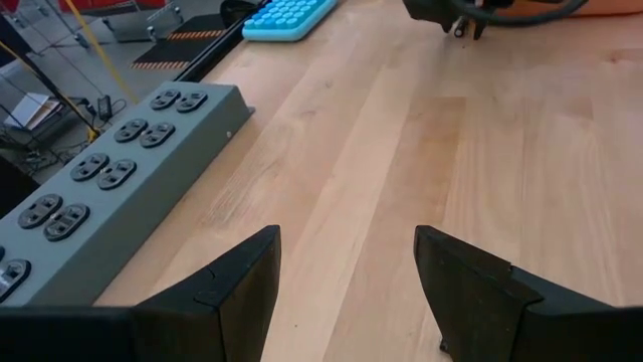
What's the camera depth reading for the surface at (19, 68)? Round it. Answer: 316 centimetres.
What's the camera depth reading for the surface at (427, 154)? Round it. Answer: 26 centimetres.
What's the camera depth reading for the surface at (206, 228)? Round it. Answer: 27 centimetres.
